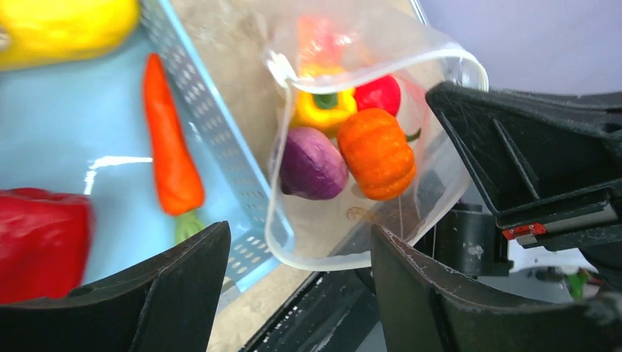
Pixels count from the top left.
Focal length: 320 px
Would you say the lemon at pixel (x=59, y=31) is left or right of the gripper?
Left.
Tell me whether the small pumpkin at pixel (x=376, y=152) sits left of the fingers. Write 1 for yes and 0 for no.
0
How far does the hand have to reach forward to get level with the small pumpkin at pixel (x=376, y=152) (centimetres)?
11.1 cm.
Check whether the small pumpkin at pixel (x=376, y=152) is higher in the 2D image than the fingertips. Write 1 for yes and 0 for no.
1.
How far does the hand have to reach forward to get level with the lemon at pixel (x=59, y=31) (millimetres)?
145 mm.
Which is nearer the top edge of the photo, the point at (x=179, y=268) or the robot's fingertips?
The robot's fingertips.
